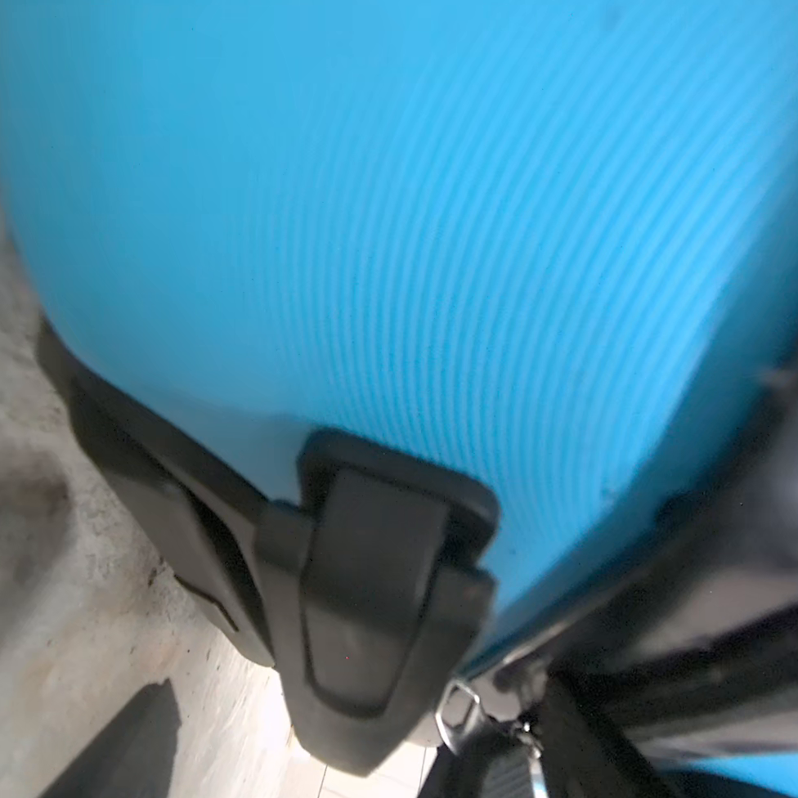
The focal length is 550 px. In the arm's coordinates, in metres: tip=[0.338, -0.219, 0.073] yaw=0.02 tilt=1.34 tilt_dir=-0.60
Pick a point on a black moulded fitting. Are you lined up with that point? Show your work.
Black moulded fitting: pixel (383, 580)
Spot straight below the gripper: (22, 598)
Error right in the image ≈ 0.013 m
Error up in the image ≈ 0.041 m
Image right, in the arm's axes = (cos(yaw), sin(yaw)) = (cos(0.02), sin(0.02)) = (1.000, 0.020)
Image up, in the arm's axes = (-sin(yaw), cos(yaw)) = (-0.020, 1.000)
Move = error right * image right + error up * image up = 0.013 * (1.000, 0.020) + 0.041 * (-0.020, 1.000) = (0.012, 0.041) m
Target = tip + move = (0.338, -0.219) + (0.012, 0.041) = (0.350, -0.178) m
Length of the move = sqrt(0.012^2 + 0.041^2) = 0.043 m
Lined up (within 0.02 m)? 0.043 >= 0.02, so no
